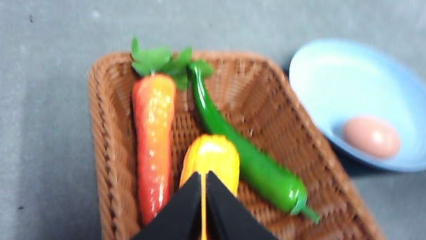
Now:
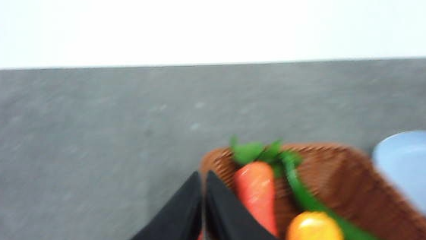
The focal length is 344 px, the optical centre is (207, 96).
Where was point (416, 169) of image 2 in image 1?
[326, 82]
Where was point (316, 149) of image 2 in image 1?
[229, 60]
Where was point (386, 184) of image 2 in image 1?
[297, 104]
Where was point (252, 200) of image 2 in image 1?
[149, 121]
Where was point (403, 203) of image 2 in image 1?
[310, 127]
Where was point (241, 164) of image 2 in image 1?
[143, 74]
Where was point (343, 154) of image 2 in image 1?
[257, 68]
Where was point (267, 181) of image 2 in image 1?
[170, 97]
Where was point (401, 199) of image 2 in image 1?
[309, 121]
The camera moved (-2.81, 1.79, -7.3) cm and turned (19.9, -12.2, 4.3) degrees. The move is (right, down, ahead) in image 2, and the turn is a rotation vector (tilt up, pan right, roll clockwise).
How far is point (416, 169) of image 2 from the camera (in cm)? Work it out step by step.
Match in image 1: (326, 82)
Lens distortion: small
Without the rotation = (326, 82) rotated by (-19.9, 12.2, -4.3) degrees = (428, 197)
Parallax in y = 197 - 169 = 28 px
Pixels from centre = 197 - 96 = 101 px
Depth = (focal length * move down - pixels from centre * move ahead) / parallax = (344 * 1.79 - 101 * (-7.3)) / 28 = (615.76 - (-737.3)) / 28 = 1353.06 / 28 = 48.3 cm
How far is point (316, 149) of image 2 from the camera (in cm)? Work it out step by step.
Match in image 1: (229, 60)
Lens distortion: small
Without the rotation = (229, 60) rotated by (-19.9, 12.2, -4.3) degrees = (309, 178)
Parallax in y = 178 - 149 = 29 px
Pixels from centre = 178 - 96 = 82 px
Depth = (focal length * move down - pixels from centre * move ahead) / parallax = (344 * 1.79 - 82 * (-7.3)) / 29 = (615.76 - (-598.6)) / 29 = 1214.36 / 29 = 41.9 cm
